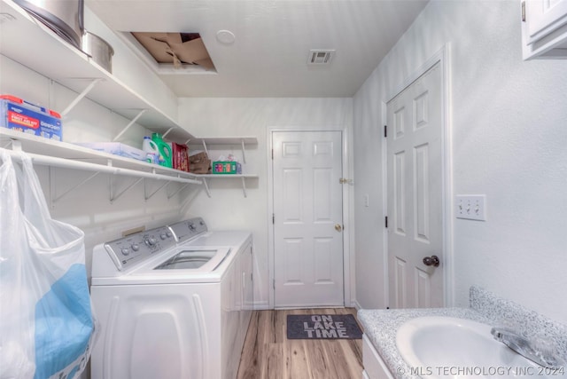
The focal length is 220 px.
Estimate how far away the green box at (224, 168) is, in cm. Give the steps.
Endpoints: (211, 167), (241, 167)
Real span ~ 31.6 cm
Span in the image = 241 - 211 = 30 px
Distance = focal length * real span / span in the image = 220 * 31.6 / 30 = 231.7 cm
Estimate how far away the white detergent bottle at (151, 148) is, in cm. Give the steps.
Endpoints: (145, 136), (156, 164)
Real span ~ 21.2 cm
Span in the image = sqrt((156 - 145)**2 + (164 - 136)**2) = 30 px
Distance = focal length * real span / span in the image = 220 * 21.2 / 30 = 155.5 cm
